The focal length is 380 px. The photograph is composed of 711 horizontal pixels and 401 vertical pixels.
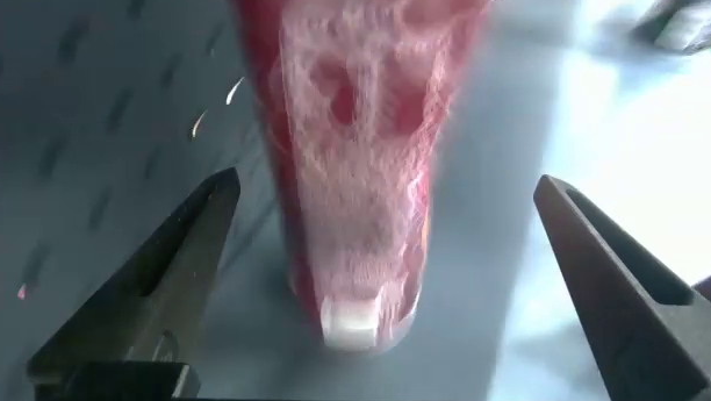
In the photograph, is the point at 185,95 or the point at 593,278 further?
the point at 185,95

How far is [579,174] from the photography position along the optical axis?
27.4cm

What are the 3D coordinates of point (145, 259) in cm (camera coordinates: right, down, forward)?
(-4.7, 1.3, 8.6)

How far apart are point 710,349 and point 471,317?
0.139 meters

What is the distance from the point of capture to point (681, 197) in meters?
0.266

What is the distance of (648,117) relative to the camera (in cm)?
32.1

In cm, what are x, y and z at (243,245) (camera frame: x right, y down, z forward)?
(-6.4, 2.6, 22.0)

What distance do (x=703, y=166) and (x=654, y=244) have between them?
101 mm

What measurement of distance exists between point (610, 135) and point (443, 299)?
0.694 ft

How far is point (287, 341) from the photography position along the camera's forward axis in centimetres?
18.9

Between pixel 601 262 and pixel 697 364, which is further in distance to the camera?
pixel 601 262

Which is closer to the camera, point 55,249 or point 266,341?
point 55,249

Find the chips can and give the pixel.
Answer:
(345, 121)

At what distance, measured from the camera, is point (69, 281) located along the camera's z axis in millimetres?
129

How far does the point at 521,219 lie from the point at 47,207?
0.239 metres

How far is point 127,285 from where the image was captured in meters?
0.080

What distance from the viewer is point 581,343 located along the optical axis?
0.195 meters

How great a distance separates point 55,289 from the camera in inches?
4.91
